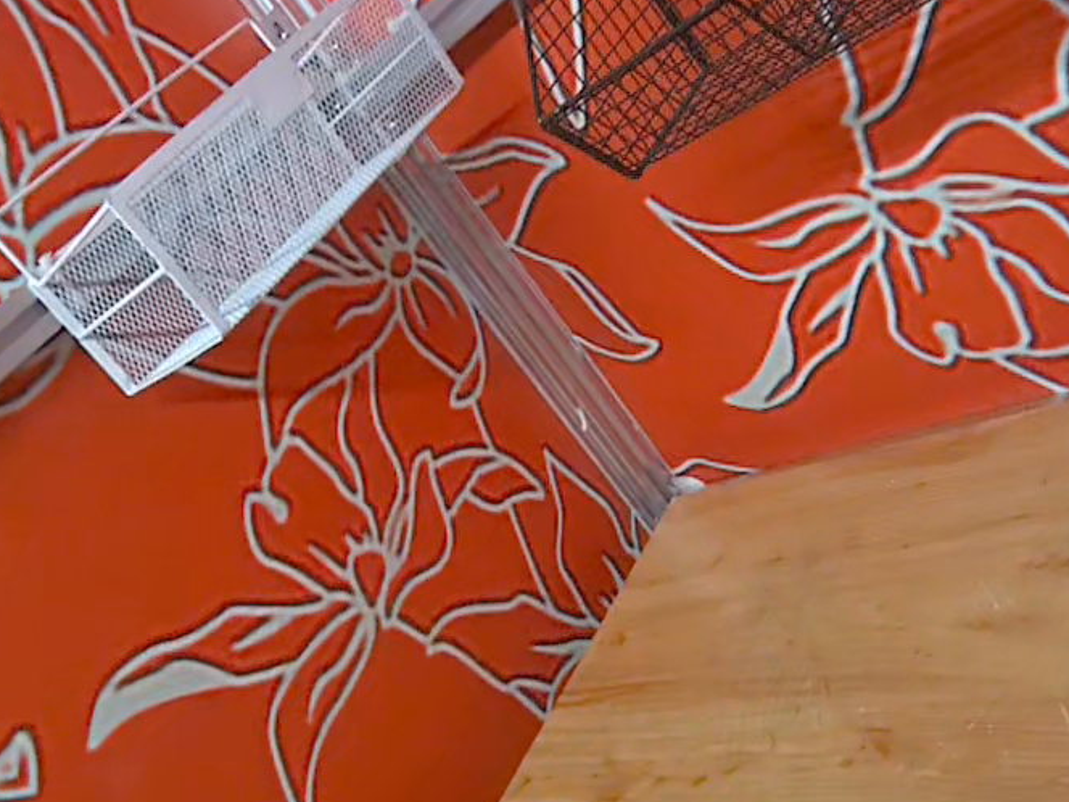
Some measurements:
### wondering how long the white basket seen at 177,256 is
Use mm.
roughly 287 mm

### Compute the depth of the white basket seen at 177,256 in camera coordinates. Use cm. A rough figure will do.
roughly 57 cm

